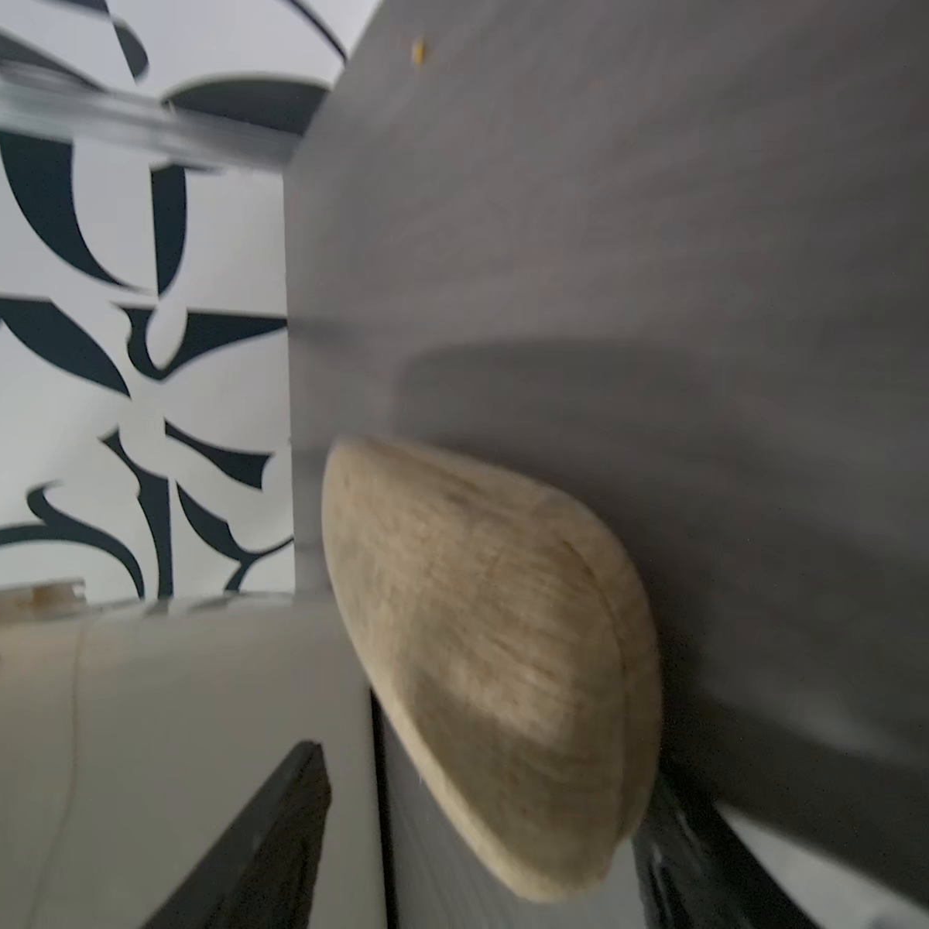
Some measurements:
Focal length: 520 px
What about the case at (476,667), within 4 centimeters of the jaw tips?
yes
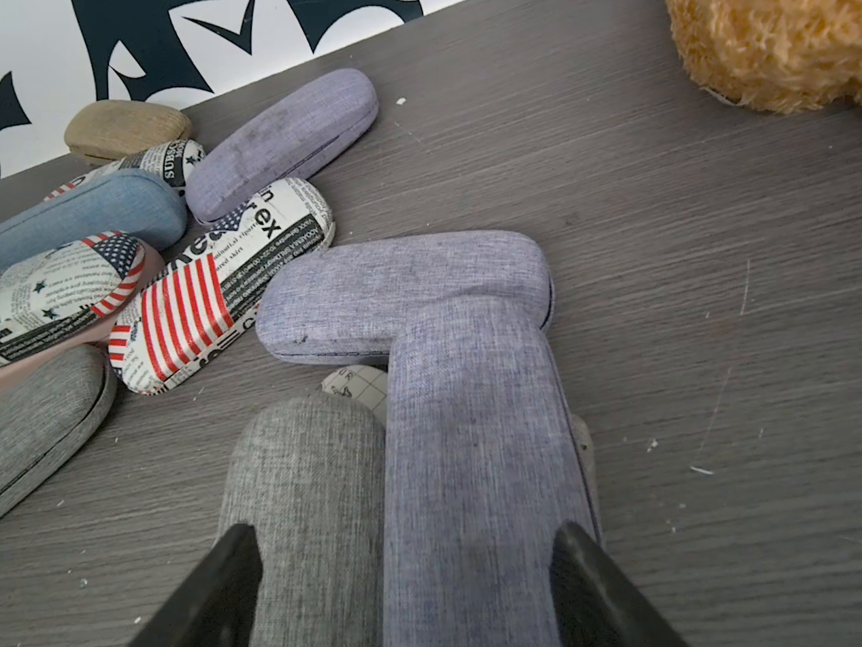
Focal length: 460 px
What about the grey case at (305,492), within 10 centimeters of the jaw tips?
yes
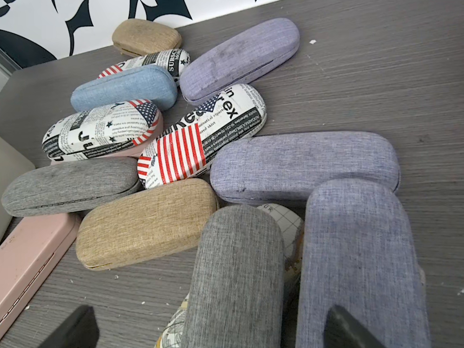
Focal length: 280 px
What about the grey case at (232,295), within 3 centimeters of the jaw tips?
no
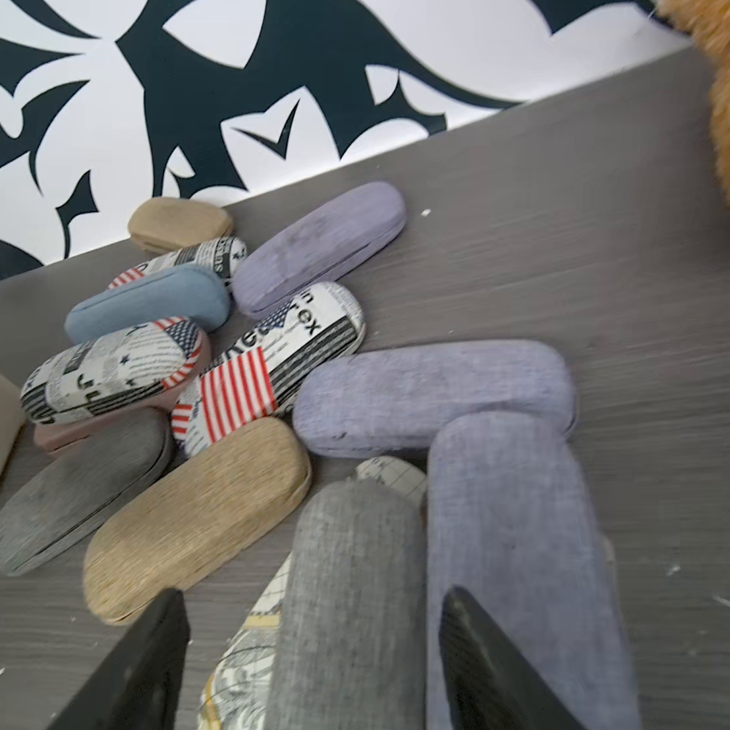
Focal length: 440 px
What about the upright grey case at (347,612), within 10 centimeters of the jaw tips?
yes
